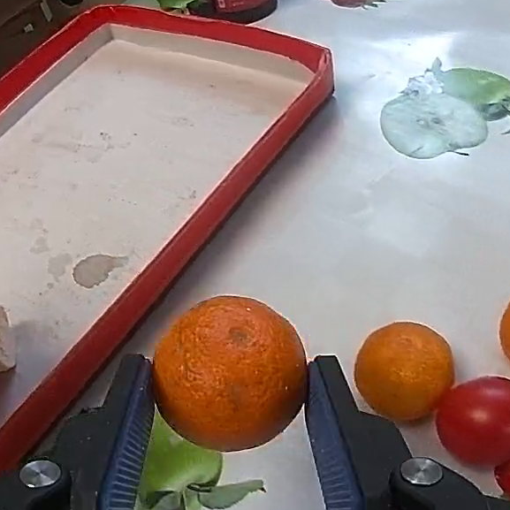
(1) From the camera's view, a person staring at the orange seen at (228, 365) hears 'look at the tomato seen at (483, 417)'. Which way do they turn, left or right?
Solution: right
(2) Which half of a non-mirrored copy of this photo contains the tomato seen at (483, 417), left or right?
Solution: right
